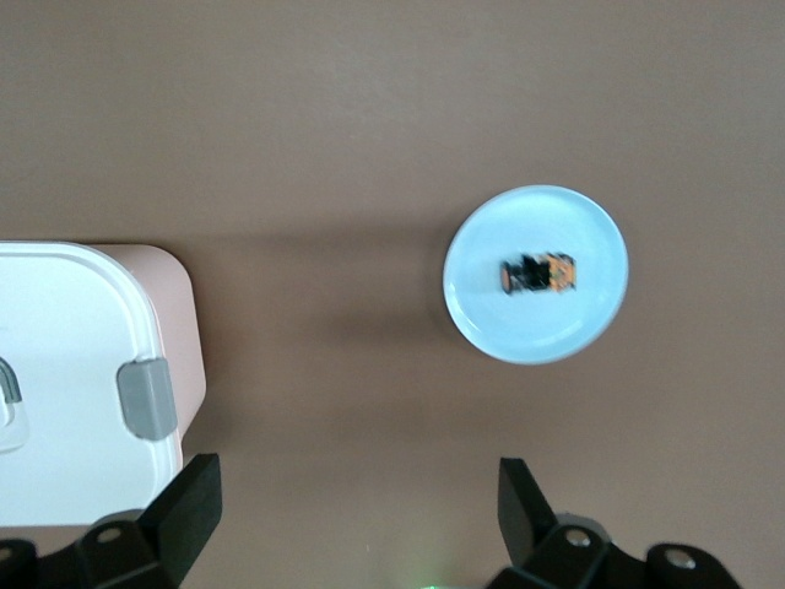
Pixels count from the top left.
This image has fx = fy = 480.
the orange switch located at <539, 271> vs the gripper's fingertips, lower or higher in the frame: Higher
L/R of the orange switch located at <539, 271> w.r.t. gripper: Right
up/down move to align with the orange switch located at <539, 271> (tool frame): Up by 1.9 in
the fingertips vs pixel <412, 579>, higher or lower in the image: Higher
